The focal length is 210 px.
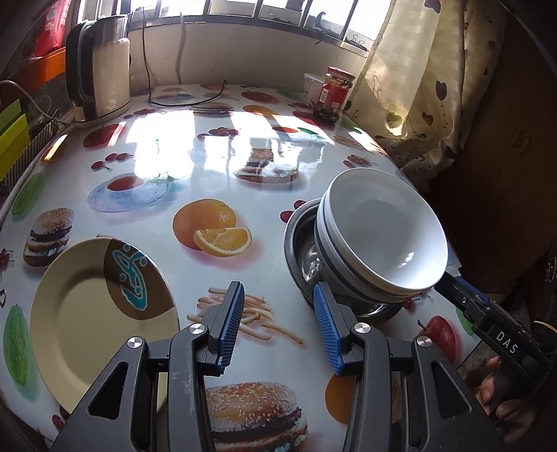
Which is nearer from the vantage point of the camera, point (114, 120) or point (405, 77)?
point (114, 120)

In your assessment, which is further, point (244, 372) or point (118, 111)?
point (118, 111)

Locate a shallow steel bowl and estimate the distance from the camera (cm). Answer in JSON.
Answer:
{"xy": [303, 250], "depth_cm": 18.8}

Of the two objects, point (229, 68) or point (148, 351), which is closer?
point (148, 351)

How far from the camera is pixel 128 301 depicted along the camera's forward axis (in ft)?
0.394

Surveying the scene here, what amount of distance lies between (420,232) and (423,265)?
0.105ft

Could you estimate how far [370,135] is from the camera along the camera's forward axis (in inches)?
22.71

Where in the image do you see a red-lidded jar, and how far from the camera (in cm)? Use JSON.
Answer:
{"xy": [334, 90], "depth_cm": 38.4}

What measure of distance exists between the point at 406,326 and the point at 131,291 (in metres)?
0.259

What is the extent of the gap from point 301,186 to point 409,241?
0.156m

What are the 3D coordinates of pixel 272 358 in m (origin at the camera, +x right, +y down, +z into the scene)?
(-0.004, 0.098, 0.146)

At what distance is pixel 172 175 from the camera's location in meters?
0.235

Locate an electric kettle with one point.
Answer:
(101,66)

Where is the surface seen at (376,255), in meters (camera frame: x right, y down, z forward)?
(0.088, 0.020, 0.175)

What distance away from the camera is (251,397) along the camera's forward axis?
0.123 m

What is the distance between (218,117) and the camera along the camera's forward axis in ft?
1.148

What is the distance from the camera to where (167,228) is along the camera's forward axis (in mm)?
192

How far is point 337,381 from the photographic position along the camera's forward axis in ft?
0.467

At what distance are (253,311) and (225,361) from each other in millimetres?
97

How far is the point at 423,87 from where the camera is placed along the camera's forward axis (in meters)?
0.461
